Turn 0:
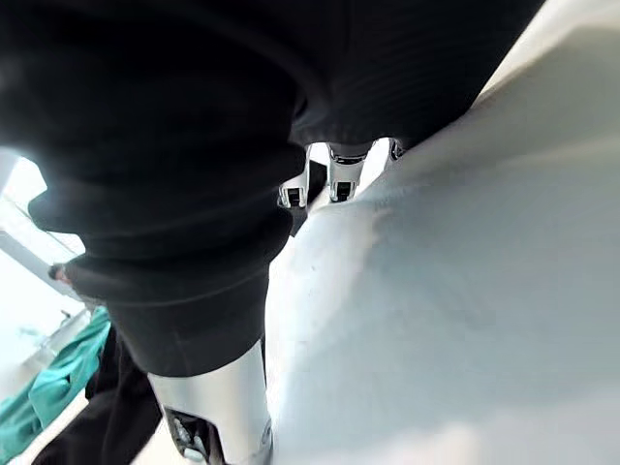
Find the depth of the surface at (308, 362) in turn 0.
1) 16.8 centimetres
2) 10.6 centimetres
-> 2
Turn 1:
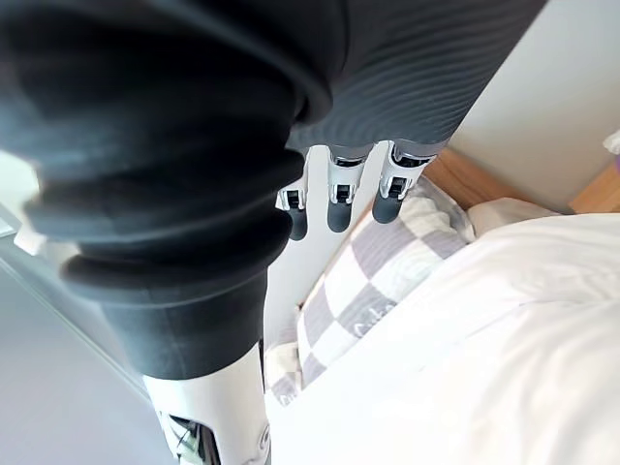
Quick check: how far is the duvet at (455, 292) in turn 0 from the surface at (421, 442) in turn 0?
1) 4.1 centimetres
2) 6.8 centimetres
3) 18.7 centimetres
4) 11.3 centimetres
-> 1
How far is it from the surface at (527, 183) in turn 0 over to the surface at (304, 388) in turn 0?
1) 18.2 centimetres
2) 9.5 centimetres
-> 2
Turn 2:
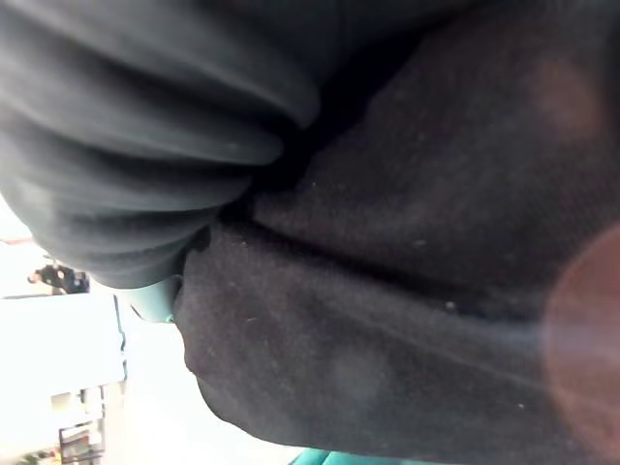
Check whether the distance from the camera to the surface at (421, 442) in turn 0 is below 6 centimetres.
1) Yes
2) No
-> 2
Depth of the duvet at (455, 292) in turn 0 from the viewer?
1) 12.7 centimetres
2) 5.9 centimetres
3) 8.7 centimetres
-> 3
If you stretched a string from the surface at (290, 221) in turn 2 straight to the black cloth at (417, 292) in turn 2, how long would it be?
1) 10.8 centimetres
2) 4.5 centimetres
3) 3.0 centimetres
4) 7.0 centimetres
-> 3
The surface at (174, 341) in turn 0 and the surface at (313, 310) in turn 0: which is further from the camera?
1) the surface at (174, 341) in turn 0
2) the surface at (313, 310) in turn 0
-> 2
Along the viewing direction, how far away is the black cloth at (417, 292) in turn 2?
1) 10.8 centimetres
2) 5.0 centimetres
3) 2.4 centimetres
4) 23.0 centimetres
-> 2
